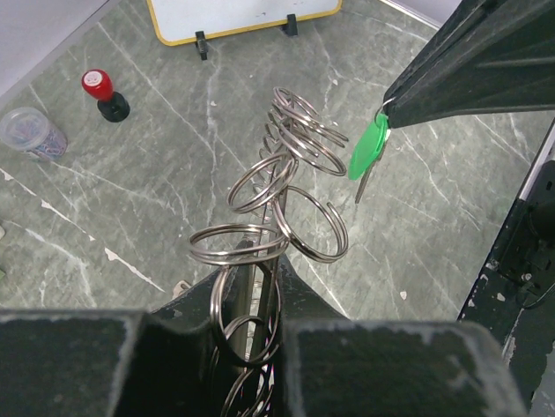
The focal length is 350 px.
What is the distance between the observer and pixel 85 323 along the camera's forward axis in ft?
0.11

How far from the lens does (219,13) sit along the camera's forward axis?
528 mm

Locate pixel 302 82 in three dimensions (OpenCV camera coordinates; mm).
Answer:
(40, -199, 546)

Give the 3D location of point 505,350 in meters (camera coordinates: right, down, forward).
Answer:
(0.286, 0.178, 0.427)

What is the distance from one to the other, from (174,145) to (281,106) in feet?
1.31

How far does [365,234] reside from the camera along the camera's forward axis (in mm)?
472

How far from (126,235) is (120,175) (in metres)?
0.09

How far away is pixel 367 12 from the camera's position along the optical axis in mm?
596

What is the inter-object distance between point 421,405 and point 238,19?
1.966 feet

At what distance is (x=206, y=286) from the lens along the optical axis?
0.10m

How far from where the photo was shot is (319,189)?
0.49 metres

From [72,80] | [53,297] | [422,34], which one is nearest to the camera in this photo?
[53,297]

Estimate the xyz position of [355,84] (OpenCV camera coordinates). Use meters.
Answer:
(0.124, -0.198, 0.548)

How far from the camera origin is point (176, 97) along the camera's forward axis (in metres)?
0.53

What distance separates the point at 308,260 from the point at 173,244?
0.597 ft

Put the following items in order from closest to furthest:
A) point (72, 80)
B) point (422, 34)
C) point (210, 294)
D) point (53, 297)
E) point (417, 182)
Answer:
point (210, 294) < point (53, 297) < point (417, 182) < point (72, 80) < point (422, 34)

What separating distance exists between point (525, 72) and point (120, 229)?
45.8 cm

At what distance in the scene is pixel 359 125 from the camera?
52.5 cm

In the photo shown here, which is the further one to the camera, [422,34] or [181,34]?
[422,34]

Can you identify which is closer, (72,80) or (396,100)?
(396,100)

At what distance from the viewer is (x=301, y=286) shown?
3.77 inches

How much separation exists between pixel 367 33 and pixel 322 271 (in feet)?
1.35

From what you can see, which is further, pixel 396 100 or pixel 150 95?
pixel 150 95
